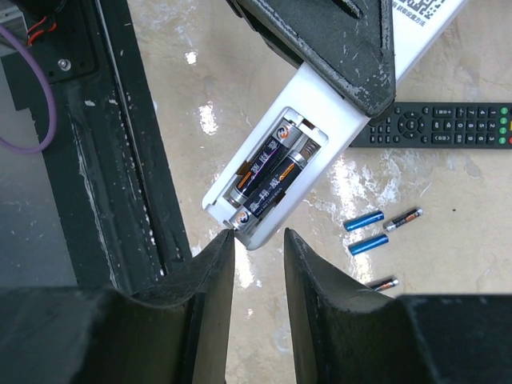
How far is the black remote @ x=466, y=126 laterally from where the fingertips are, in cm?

right by 20.8 cm

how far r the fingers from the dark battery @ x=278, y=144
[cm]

about 4.4 cm

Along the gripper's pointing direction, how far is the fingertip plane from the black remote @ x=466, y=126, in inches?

about 6.9 in

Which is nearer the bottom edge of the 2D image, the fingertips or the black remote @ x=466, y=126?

the fingertips

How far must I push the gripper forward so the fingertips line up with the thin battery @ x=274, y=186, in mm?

about 9 mm

